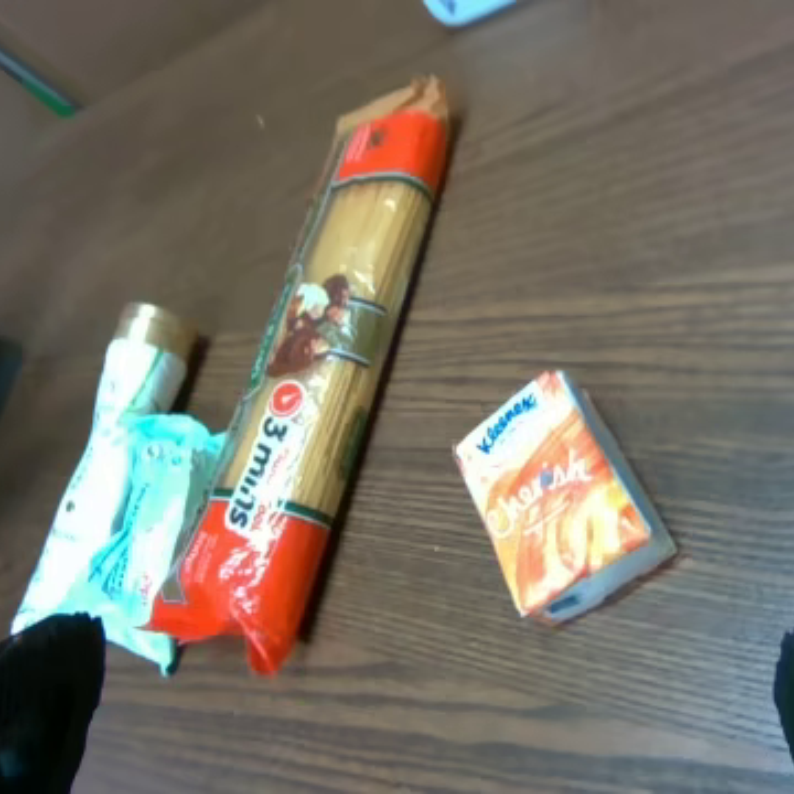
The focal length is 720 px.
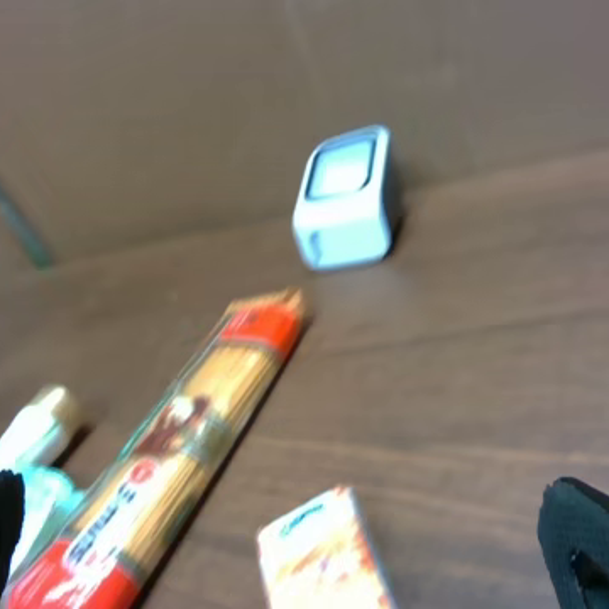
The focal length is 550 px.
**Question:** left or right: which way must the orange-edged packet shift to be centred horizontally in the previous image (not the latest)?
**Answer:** left

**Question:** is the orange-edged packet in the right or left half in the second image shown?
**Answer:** left

